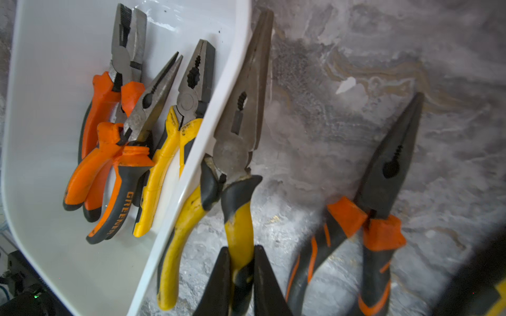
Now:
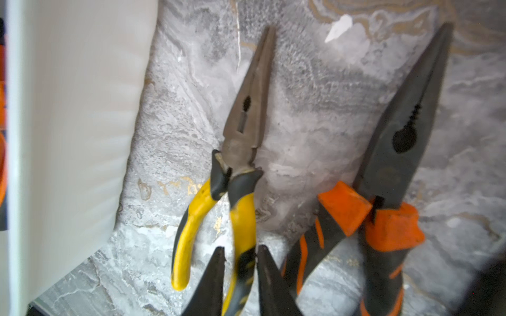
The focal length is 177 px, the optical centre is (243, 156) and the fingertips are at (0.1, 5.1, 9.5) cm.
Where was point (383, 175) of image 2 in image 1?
[376, 193]
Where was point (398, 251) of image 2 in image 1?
[386, 251]
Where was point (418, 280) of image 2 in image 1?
[404, 279]
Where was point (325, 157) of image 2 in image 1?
[333, 177]
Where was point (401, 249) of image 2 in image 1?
[388, 250]
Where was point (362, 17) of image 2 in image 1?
[363, 80]
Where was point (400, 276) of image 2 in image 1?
[387, 272]
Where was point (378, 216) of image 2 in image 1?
[372, 224]
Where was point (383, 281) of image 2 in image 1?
[374, 275]
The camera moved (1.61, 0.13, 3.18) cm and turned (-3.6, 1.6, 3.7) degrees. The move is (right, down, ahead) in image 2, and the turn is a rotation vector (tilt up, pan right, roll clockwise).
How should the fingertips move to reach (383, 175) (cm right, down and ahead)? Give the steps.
Same point in image 1: (376, 193)
Lens distortion: small
Without the rotation = (376, 193) rotated by (3.6, -1.6, -3.7) degrees = (369, 173)
Shift in x = 369 - 383 = -14 px
Pixels from centre = 369 - 243 = 126 px
Depth = (focal length * move right - pixels from centre * move ahead) / shift = (177 * 1.61 - 126 * 3.18) / (-14) = (284.97 - 400.68) / (-14) = -115.71 / (-14) = 8.3 cm
Right of the camera = (x - centre x) * depth / focal length = (383 - 243) * 8.3 / 177 = 6.6 cm
Down from the camera = (y - centre y) * depth / focal length = (175 - 156) * 8.3 / 177 = 0.9 cm
From the fingertips = (right, down, depth) - fingertips = (6.6, 0.9, 8.3) - (0.1, 5.1, 9.5) = (6.5, -4.2, -1.2) cm
Is that point where the fingertips would close? no
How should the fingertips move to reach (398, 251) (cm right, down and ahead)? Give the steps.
Same point in image 1: (386, 251)
Lens distortion: small, but non-square pixels can throw off triangulation
Depth ≈ 7.7 cm
Right of the camera ≈ 6.8 cm
Down from the camera ≈ 3.9 cm
From the fingertips = (right, down, depth) - fingertips = (6.8, 3.9, 7.7) - (0.1, 5.1, 9.5) = (6.7, -1.2, -1.8) cm
Is that point where the fingertips would close? no
